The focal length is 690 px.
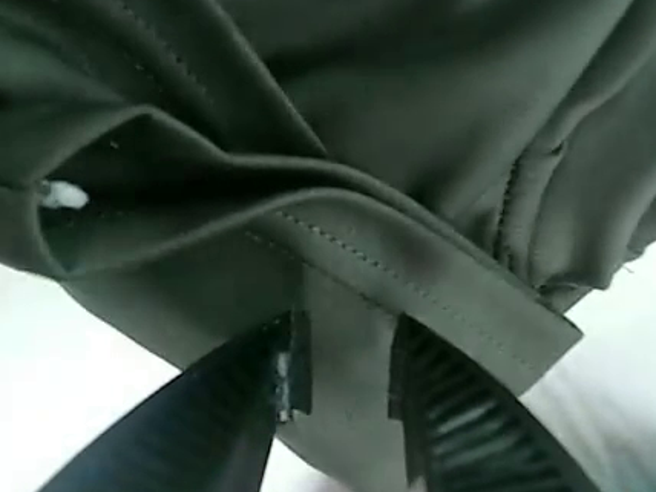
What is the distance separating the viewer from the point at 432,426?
0.099m

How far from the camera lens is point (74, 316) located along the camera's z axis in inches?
6.15

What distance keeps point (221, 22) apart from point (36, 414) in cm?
10.3

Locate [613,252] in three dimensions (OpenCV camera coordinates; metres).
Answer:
(0.057, 0.001, 0.136)

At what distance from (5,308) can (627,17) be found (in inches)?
5.45

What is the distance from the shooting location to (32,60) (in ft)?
0.406

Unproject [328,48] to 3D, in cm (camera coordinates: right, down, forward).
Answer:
(0.0, -3.8, 13.1)

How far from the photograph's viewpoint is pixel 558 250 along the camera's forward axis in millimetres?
140

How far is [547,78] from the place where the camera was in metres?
0.116

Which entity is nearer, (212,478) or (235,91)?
(212,478)

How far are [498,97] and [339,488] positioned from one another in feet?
0.349

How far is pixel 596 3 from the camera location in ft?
0.367

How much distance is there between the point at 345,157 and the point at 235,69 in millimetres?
26

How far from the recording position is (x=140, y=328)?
147mm

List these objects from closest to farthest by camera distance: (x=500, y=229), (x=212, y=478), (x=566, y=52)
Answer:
1. (x=212, y=478)
2. (x=566, y=52)
3. (x=500, y=229)

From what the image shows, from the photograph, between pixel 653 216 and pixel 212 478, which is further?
pixel 653 216

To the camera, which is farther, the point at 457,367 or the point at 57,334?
the point at 57,334

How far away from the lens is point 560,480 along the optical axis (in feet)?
0.287

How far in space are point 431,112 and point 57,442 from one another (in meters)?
0.117

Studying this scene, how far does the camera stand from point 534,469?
90mm

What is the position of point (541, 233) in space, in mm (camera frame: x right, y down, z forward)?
(44, -2, 140)

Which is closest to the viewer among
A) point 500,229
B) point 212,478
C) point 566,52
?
point 212,478
